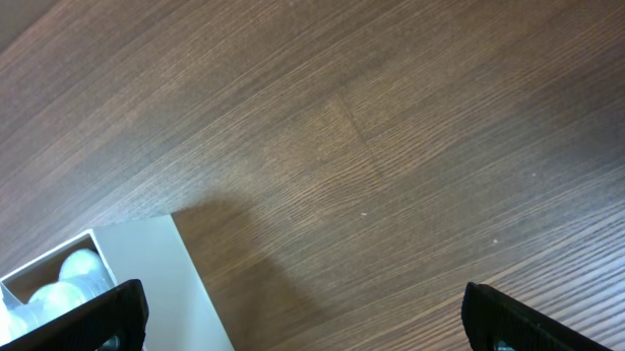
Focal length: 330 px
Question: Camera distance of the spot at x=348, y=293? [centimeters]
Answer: Its depth is about 32.2 cm.

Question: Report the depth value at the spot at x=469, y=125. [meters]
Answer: Looks like 0.302 m.

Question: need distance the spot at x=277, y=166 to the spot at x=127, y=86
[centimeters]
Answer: 20.0 cm

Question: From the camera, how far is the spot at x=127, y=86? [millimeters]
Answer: Roughly 372 mm.

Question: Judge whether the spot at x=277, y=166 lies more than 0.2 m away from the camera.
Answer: Yes.

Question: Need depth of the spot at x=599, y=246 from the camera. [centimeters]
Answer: Approximately 28.0 cm.

